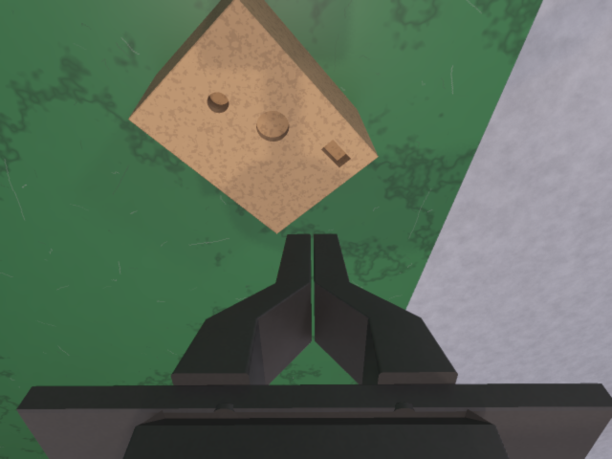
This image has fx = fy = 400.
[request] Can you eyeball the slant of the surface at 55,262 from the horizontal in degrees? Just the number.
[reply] 0
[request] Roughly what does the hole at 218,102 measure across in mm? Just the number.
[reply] 10
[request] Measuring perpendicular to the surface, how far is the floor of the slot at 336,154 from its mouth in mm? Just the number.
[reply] 8
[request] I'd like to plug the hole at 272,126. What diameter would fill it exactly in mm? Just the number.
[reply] 16
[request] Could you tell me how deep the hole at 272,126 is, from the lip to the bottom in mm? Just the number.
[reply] 5
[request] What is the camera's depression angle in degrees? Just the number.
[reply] 50
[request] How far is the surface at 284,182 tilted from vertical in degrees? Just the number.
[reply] 90
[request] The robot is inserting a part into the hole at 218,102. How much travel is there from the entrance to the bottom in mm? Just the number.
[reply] 10
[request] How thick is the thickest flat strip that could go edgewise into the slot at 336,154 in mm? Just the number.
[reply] 8
